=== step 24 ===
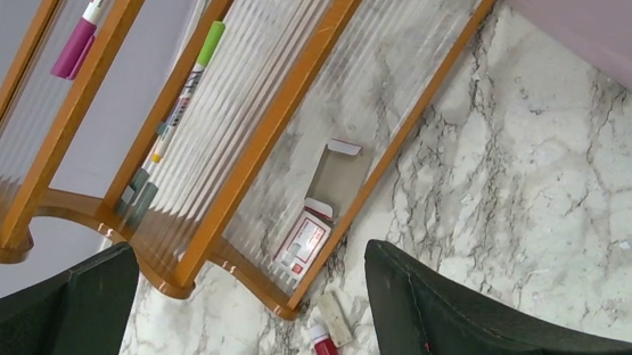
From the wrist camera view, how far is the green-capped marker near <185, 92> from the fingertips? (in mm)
approx. 292 mm
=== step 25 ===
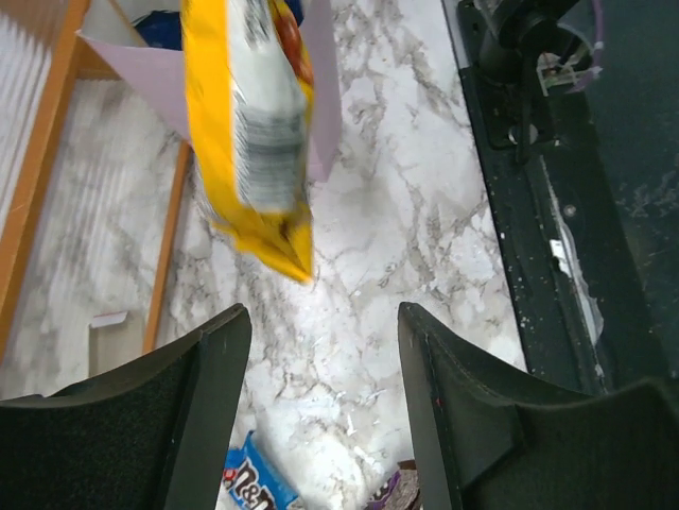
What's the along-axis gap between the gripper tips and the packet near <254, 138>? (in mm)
approx. 15 mm
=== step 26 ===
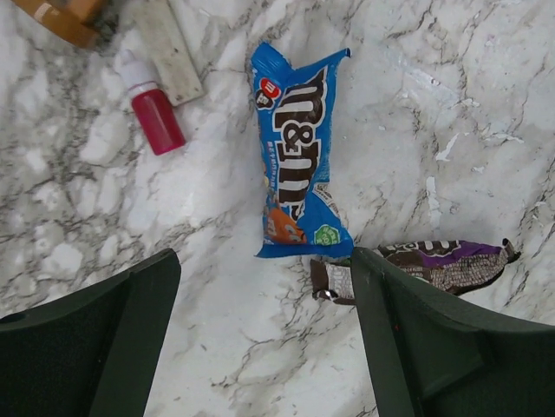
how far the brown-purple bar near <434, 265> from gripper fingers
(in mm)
approx. 110 mm
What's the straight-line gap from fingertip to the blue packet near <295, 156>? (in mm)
approx. 56 mm
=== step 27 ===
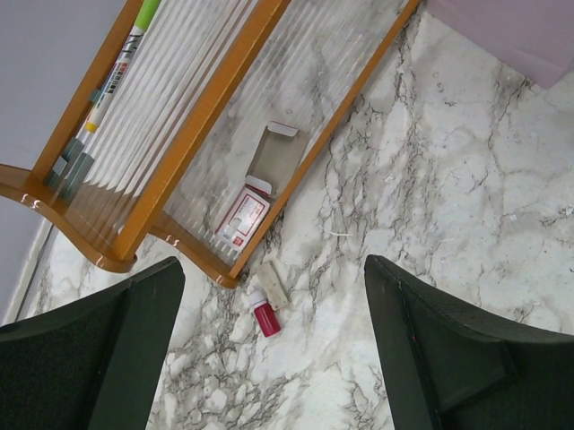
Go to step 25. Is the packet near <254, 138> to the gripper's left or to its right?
left
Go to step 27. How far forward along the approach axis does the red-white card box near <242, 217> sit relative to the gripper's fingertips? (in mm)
approx. 181 mm
